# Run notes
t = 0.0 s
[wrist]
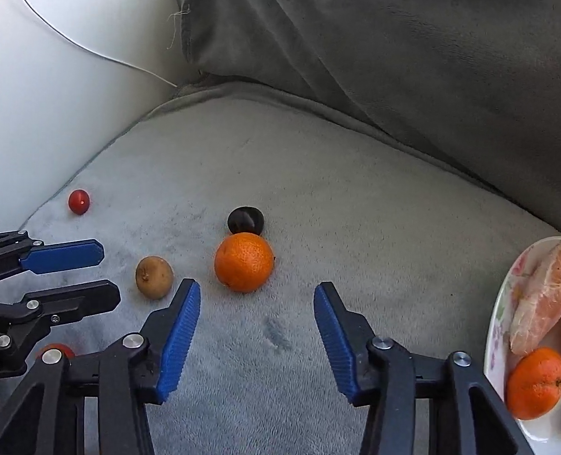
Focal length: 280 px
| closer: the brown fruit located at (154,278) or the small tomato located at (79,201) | The brown fruit |
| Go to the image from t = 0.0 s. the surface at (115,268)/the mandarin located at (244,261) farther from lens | The surface at (115,268) |
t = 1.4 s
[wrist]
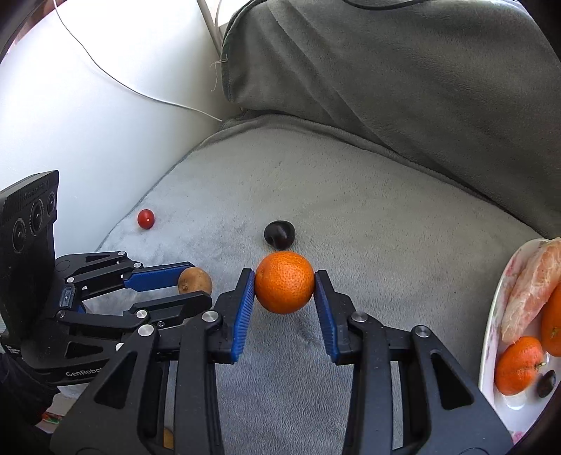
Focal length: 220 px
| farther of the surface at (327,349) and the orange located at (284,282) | The orange located at (284,282) |
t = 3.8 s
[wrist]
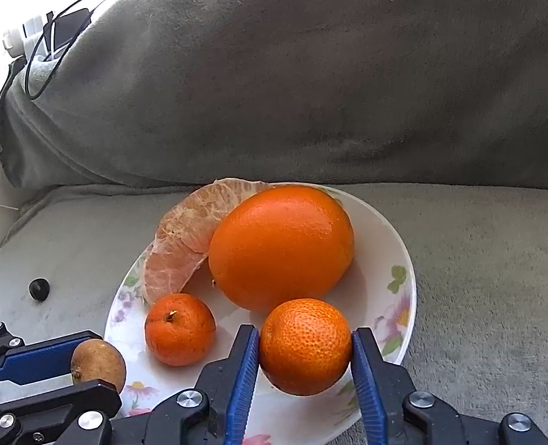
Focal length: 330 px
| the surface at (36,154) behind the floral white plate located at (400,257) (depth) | 9 inches |
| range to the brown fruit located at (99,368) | 4 inches |
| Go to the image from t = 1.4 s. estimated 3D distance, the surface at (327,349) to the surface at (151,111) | 14 inches |
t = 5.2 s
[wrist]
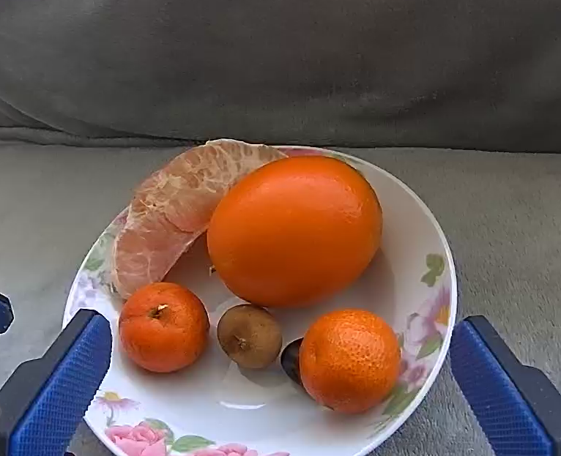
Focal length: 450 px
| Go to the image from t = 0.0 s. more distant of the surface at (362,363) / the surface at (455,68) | The surface at (455,68) |
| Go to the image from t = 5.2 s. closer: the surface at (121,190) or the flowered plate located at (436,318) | The flowered plate located at (436,318) |
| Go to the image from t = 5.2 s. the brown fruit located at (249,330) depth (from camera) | 7 inches |
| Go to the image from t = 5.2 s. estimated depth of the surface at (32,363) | 3 inches |
